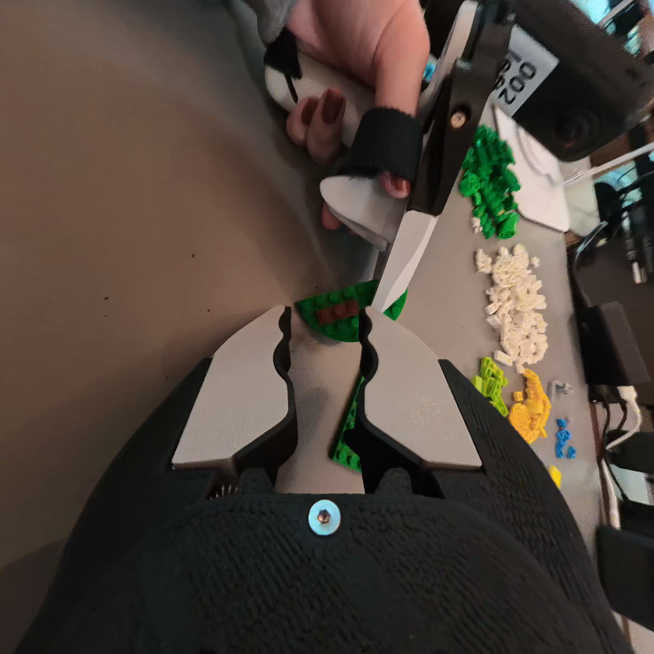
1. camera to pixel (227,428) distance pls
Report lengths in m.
0.071
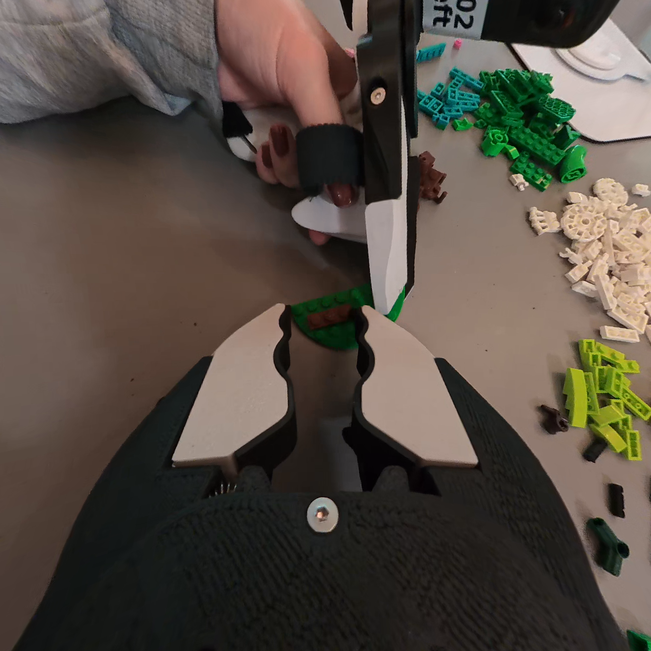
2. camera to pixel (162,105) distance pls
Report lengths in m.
0.166
